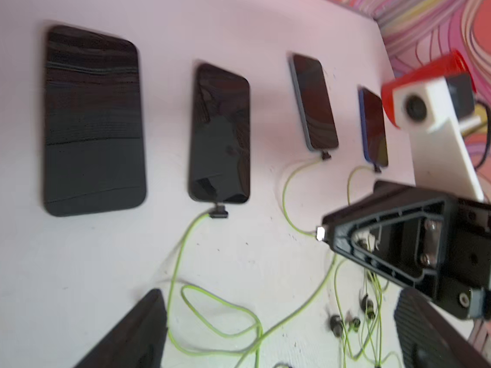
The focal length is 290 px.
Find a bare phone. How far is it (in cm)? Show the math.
Location: (94, 120)
Edges: (94, 32), (94, 213)
Size in pixels = 213 - 32 = 181 px
True size ≈ 14.9 cm
Depth = focal length × true size / size in pixels = 290 × 14.9 / 181 = 23.9 cm
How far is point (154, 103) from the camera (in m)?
0.286
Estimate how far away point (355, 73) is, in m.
0.584
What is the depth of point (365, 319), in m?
0.397
